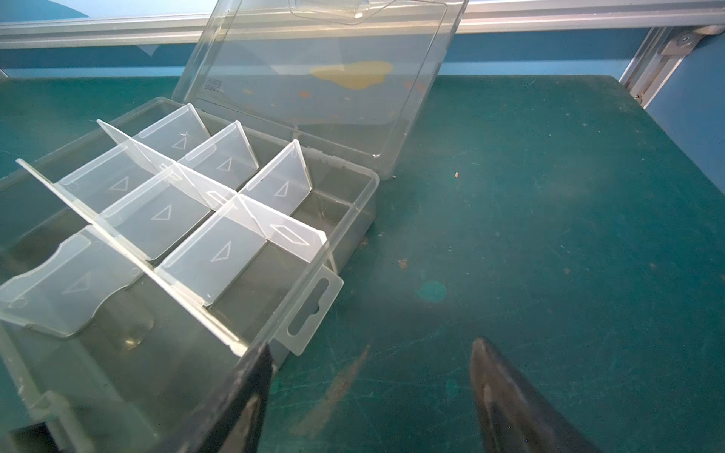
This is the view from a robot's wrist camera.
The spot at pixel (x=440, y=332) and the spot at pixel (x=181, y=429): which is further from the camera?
The spot at pixel (x=440, y=332)

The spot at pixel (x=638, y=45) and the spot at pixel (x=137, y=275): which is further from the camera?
The spot at pixel (x=638, y=45)

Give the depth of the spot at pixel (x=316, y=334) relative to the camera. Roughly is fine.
168 millimetres

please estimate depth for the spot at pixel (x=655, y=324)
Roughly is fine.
158 millimetres

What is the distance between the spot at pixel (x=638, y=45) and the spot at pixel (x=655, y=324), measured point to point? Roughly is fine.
342 millimetres

